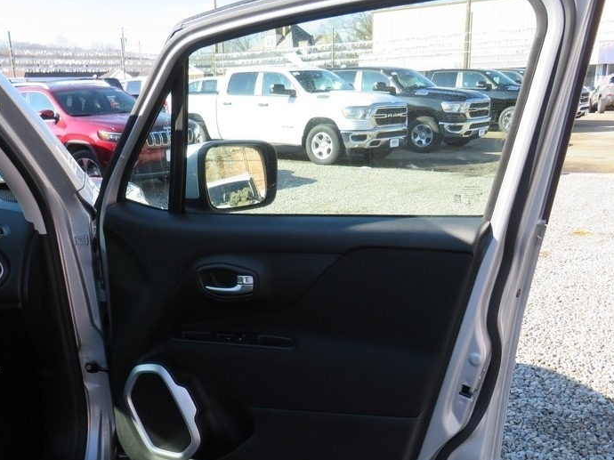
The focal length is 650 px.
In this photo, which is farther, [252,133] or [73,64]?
[73,64]

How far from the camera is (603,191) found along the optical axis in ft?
32.7

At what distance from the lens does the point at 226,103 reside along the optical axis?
1.99 metres

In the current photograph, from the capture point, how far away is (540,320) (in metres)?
4.83

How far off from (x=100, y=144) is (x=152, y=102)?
8392 millimetres

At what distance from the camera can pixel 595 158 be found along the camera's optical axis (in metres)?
14.0

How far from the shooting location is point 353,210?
6.05ft

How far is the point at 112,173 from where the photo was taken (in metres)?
2.04

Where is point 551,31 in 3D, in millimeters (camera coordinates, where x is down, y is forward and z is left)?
(-428, 1475, -528)

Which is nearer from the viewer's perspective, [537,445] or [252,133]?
[252,133]

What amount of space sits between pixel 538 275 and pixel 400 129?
14.8ft

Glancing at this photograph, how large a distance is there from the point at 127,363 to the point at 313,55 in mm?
1048

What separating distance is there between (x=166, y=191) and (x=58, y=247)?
0.38 m

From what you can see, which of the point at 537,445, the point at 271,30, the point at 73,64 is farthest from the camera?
the point at 73,64

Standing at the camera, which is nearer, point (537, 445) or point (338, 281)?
point (338, 281)

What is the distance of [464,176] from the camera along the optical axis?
1.70m

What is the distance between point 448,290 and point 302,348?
0.42 m

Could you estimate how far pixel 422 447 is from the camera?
1657 mm

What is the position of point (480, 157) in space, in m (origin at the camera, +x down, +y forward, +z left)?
(-0.18, 1.66, -0.43)

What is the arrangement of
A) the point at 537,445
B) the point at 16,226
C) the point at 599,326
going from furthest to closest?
the point at 599,326 → the point at 537,445 → the point at 16,226

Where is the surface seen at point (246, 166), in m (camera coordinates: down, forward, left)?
(-0.19, 1.92, 0.18)

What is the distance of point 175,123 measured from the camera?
77.5 inches

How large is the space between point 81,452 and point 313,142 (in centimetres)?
124
